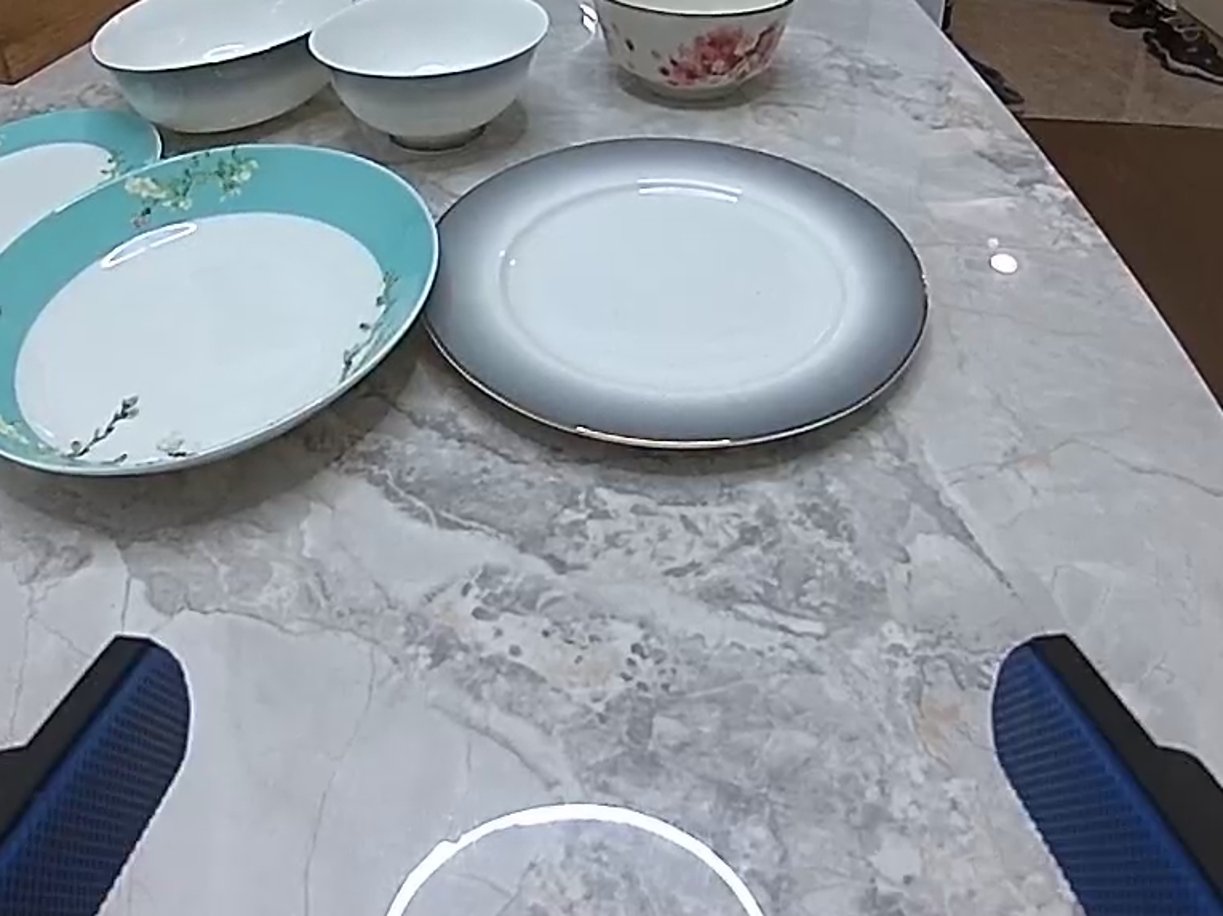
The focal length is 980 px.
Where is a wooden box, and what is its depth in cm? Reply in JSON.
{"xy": [10, 8], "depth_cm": 57.5}
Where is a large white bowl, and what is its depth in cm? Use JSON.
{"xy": [419, 45], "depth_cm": 50.8}
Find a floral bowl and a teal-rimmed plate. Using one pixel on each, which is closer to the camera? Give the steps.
Floral bowl: pixel (694, 23), depth ≈ 47.1 cm
Teal-rimmed plate: pixel (162, 326), depth ≈ 37.7 cm
Depths: 37.7 < 47.1
Answer: teal-rimmed plate
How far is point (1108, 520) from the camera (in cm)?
30.3
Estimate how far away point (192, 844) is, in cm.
22.4
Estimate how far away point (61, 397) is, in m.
0.345
